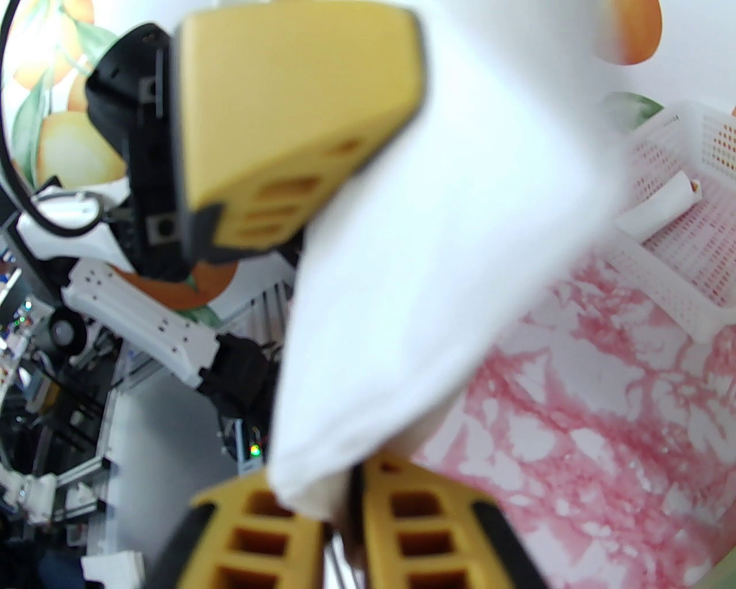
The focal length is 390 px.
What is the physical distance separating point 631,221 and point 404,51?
46.7cm

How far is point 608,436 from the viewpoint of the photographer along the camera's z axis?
264 millimetres

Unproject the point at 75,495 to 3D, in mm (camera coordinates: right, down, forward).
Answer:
(-625, 501, 583)

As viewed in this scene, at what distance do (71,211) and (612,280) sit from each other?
56.5cm

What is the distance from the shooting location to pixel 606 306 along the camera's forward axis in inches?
13.96

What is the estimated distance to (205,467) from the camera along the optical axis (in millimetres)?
501

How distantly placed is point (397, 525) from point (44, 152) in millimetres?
762

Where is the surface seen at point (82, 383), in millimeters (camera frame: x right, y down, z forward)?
(-2375, 946, 2717)

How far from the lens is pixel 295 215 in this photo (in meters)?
0.076

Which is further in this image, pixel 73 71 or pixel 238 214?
pixel 73 71

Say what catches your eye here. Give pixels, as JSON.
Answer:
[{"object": "white basket", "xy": [716, 149]}]

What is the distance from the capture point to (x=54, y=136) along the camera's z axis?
0.487 m

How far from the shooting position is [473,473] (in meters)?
0.321

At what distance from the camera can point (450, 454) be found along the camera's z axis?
13.75 inches

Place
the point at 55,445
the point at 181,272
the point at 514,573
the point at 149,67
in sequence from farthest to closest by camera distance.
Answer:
1. the point at 55,445
2. the point at 181,272
3. the point at 149,67
4. the point at 514,573

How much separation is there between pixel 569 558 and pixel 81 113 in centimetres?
87.4

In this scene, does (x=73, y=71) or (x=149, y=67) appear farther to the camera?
(x=73, y=71)

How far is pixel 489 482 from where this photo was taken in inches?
11.98
